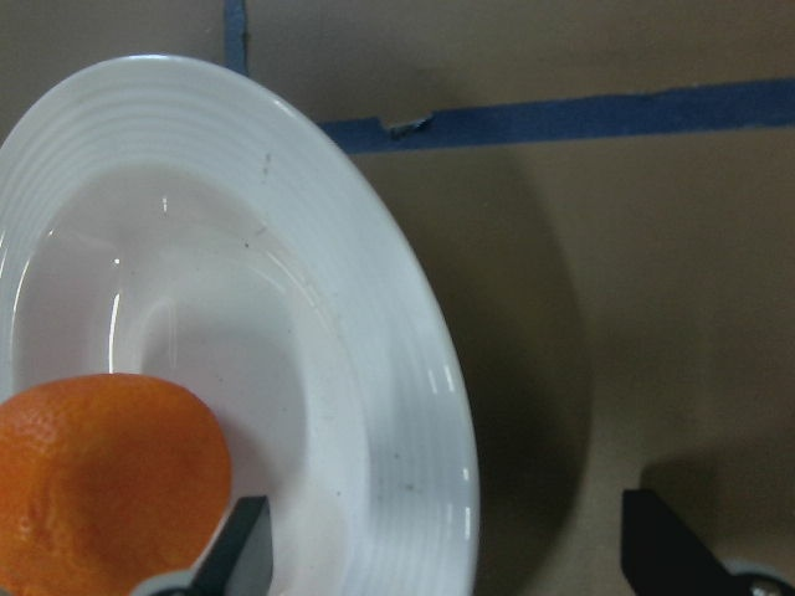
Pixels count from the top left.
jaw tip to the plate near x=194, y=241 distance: 4 inches
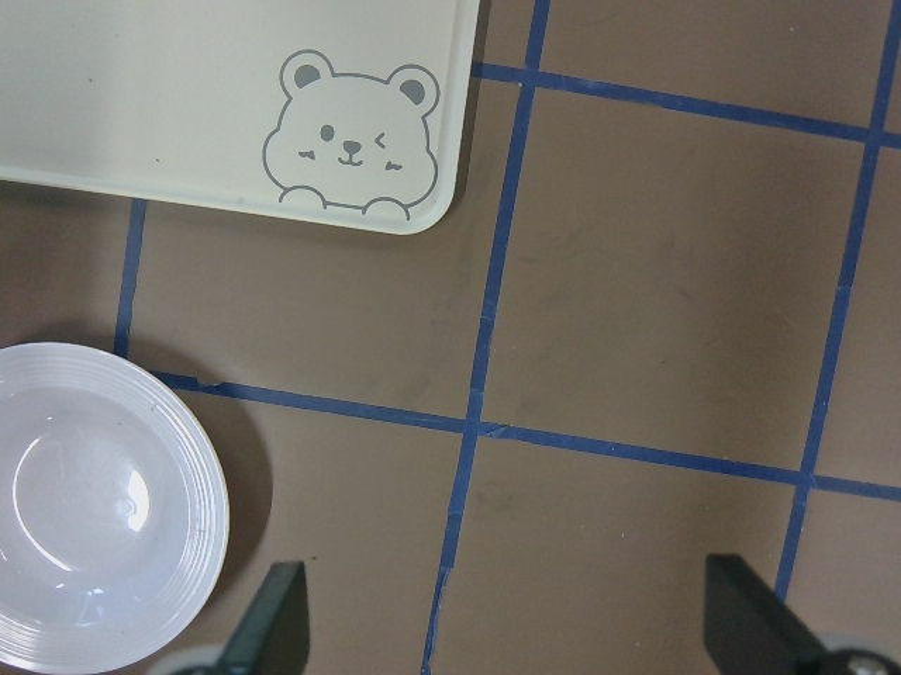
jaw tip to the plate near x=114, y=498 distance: 15 inches
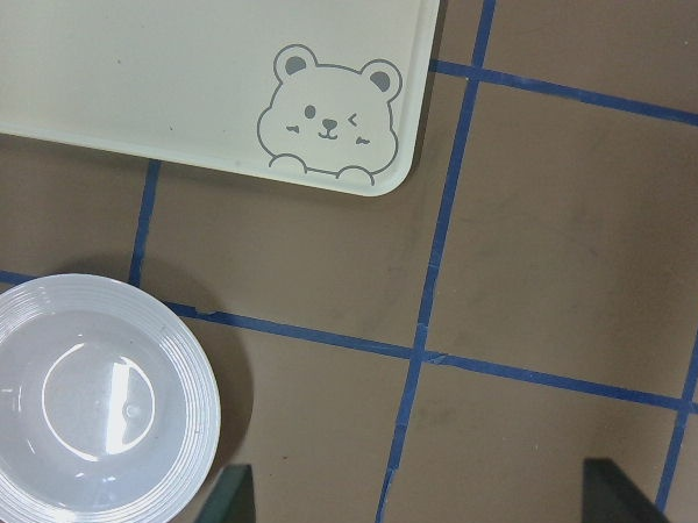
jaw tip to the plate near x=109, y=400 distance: 15 inches
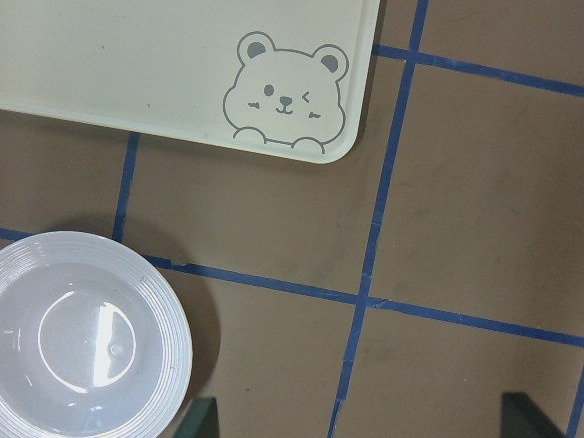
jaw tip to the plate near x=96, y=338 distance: 15 inches
